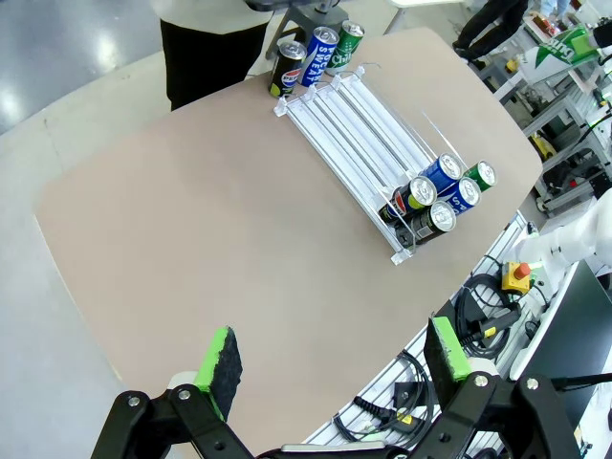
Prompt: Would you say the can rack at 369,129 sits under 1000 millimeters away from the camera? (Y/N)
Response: Y

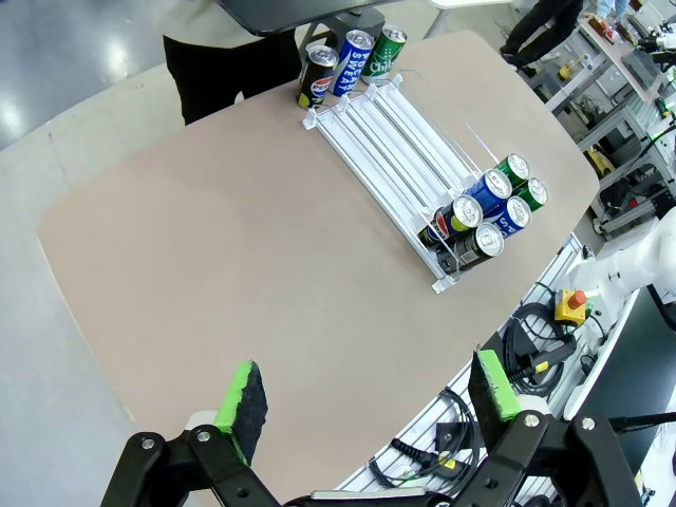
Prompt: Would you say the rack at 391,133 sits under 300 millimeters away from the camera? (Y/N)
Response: N

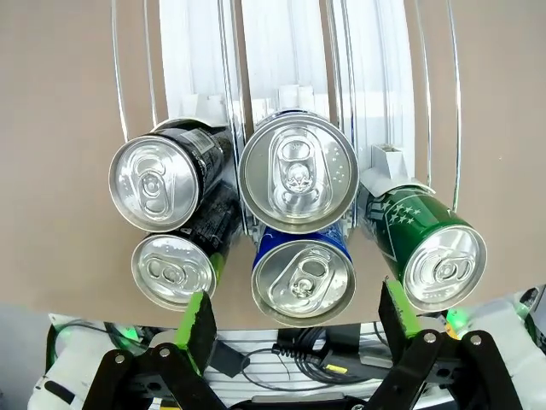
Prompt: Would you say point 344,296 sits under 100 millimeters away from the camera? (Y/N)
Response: N

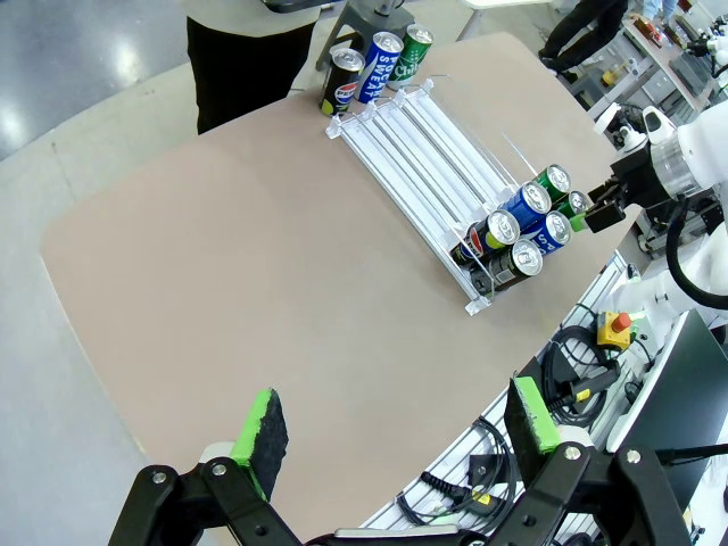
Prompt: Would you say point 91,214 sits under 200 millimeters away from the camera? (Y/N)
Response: N

